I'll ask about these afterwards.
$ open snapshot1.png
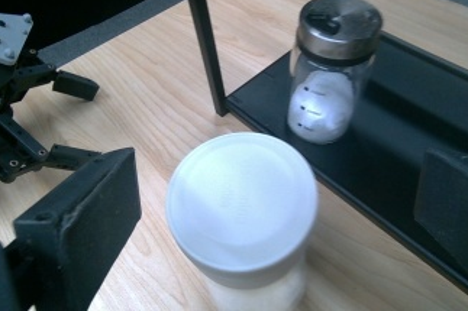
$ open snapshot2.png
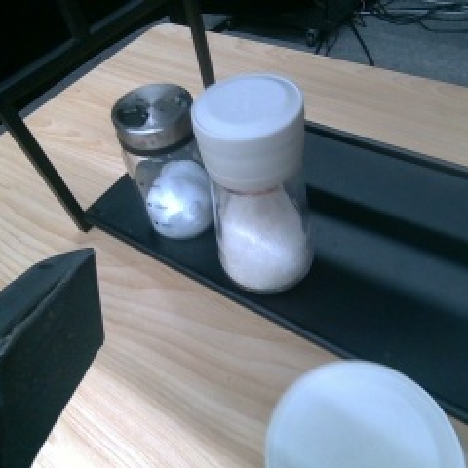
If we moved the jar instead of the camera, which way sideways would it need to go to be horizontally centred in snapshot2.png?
right
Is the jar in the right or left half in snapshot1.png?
right
